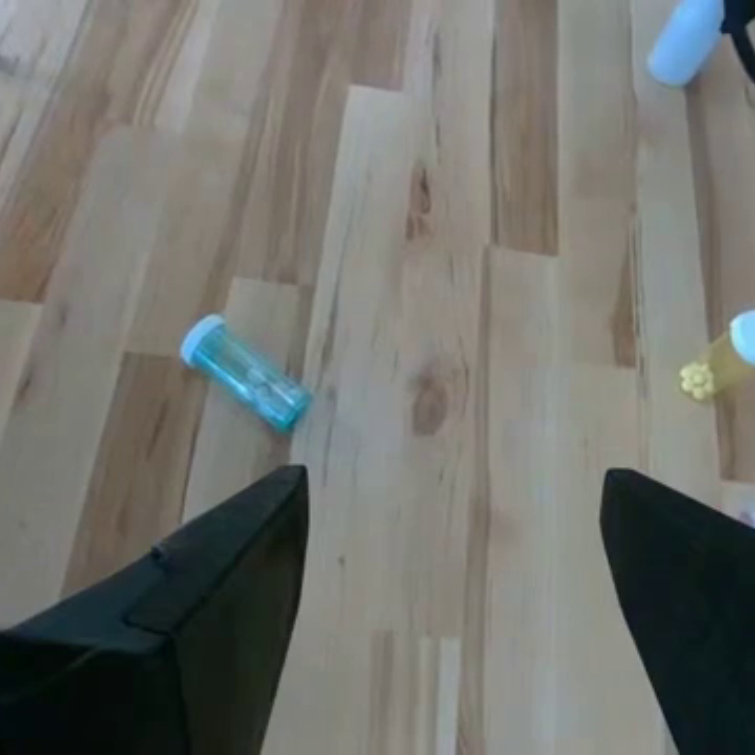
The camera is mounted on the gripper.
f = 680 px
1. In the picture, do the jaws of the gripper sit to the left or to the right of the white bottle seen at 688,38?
left
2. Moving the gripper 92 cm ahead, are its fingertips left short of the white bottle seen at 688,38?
no
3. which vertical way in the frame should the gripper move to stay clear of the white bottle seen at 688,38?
down
